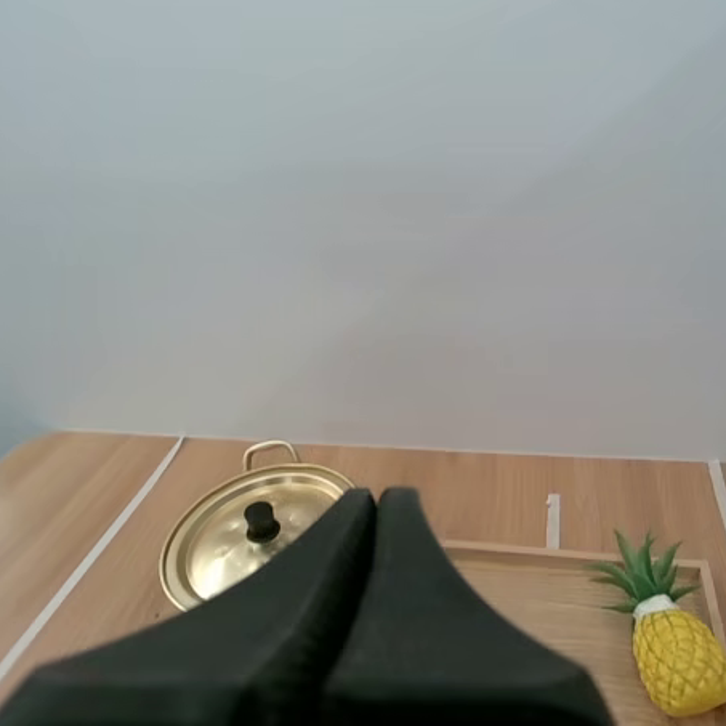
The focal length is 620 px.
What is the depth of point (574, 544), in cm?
57.5
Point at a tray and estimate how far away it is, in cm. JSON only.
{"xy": [560, 592], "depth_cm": 52.1}
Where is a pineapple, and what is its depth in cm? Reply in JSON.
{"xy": [678, 654], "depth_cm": 40.8}
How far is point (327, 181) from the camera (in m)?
0.553
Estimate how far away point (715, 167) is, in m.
0.491
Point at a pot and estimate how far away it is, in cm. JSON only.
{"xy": [255, 542], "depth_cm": 50.3}
